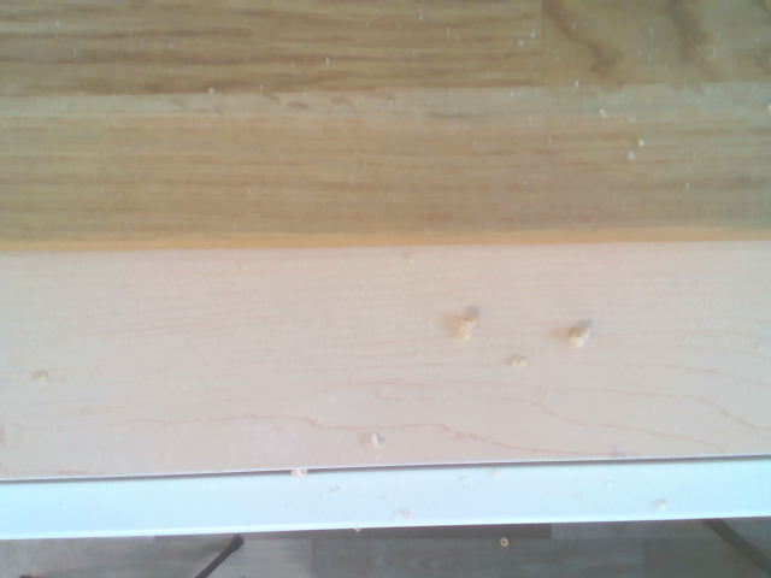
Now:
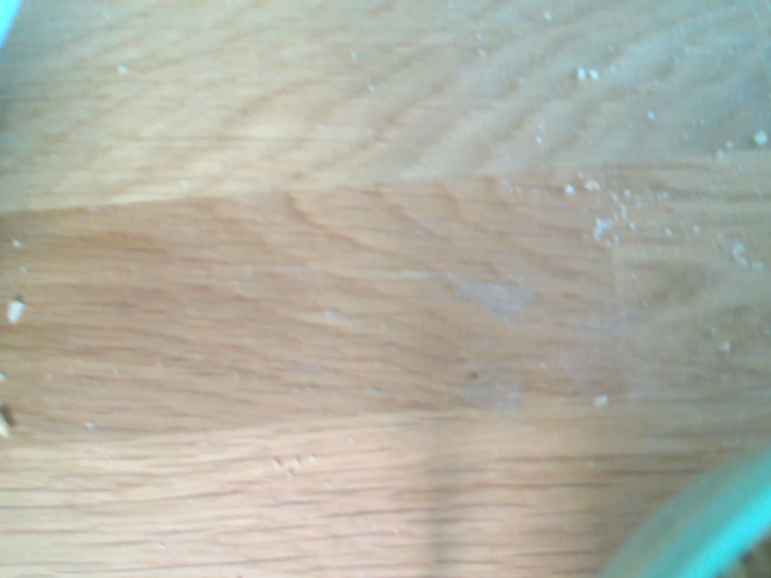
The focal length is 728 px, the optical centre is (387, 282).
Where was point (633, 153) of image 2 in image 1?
out of view
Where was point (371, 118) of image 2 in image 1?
out of view
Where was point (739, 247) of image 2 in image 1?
out of view
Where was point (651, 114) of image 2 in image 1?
out of view
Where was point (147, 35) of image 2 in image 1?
out of view
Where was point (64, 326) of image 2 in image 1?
out of view
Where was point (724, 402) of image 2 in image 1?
out of view
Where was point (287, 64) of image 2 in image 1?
out of view
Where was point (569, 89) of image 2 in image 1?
out of view
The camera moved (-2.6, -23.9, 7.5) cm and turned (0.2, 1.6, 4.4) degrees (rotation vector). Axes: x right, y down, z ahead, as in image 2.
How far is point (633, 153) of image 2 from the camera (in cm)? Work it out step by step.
Same point in image 1: out of view, so can't triangulate
Estimated depth ≈ 15.1 cm
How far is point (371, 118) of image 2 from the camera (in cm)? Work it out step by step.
Same point in image 1: out of view, so can't triangulate
Estimated depth ≈ 15.1 cm
